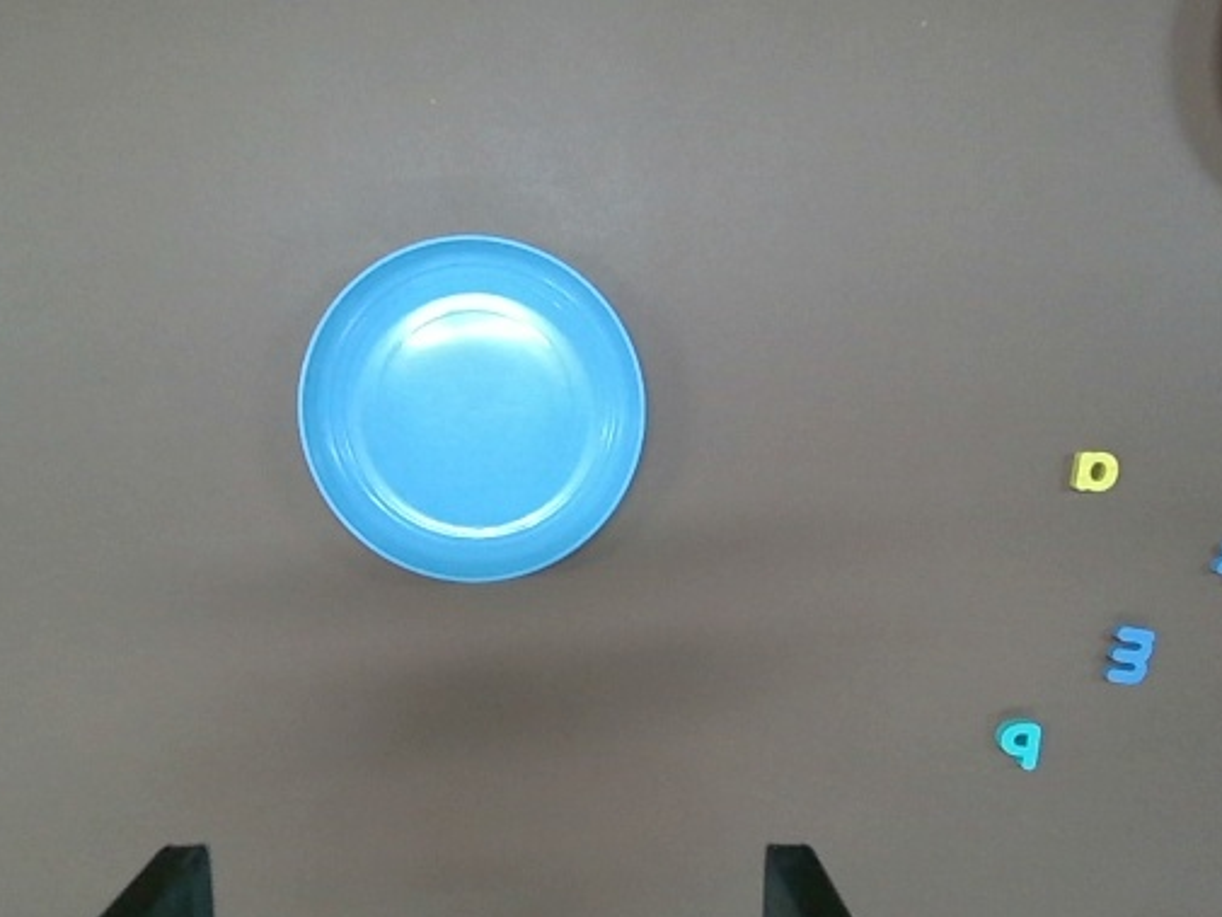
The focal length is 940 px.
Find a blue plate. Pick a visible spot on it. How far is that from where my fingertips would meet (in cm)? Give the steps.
Where the fingertips would meet: pixel (490, 866), depth ≈ 16.4 cm
Blue plate: pixel (473, 407), depth ≈ 55.3 cm
Forward = object depth − fingertip depth = 55.3 − 16.4 = 38.9 cm
Right of the fingertips ≈ -3.5 cm
Down from the fingertips ≈ -12.3 cm
Straight-line distance = √(forward² + right² + down²) = √(38.9² + (-3.5)² + (-12.3)²) = 40.9 cm
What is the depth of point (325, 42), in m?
0.521
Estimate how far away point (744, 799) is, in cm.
60.4
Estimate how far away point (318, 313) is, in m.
0.546
